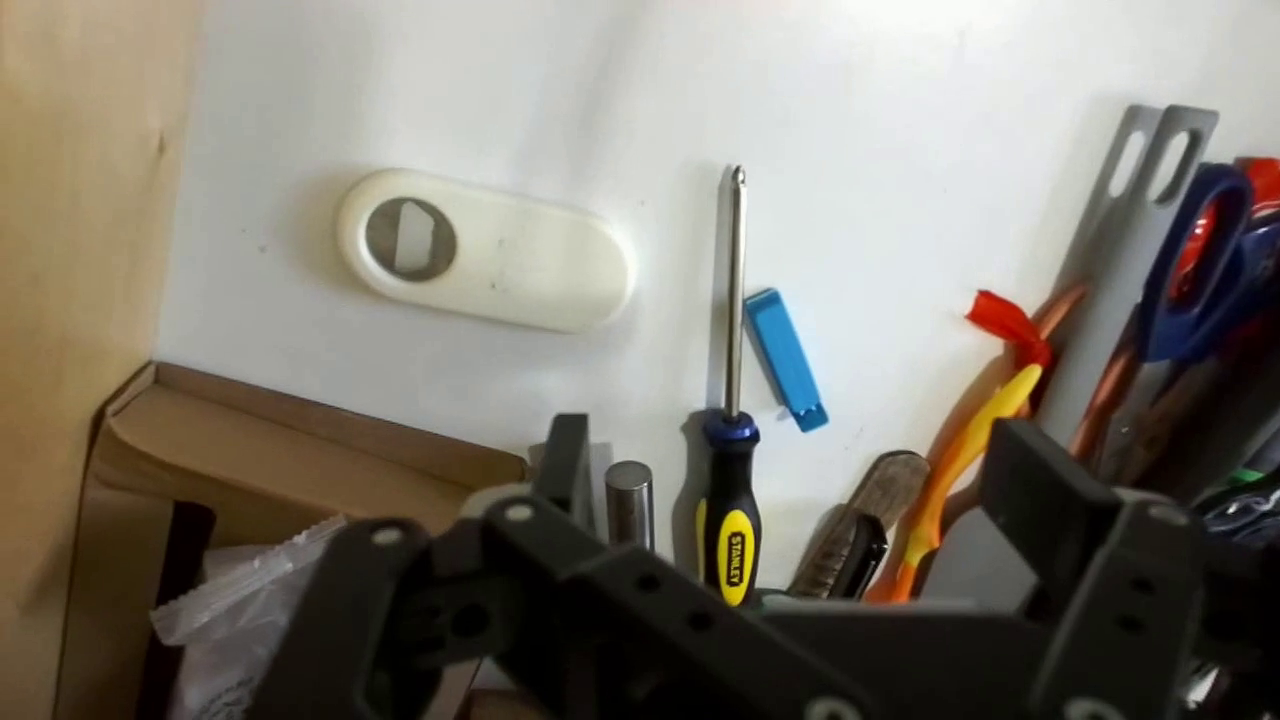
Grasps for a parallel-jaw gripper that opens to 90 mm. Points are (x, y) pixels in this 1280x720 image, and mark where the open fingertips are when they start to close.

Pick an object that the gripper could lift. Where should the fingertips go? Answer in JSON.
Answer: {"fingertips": [[678, 460], [771, 452]]}

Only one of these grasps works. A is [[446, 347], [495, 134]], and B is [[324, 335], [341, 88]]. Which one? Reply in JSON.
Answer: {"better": "A", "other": "slips"}

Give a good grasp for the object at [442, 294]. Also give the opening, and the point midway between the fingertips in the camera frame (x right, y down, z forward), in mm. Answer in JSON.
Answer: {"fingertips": [[501, 148], [511, 347]], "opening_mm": 75, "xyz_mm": [-50, -39, 265]}

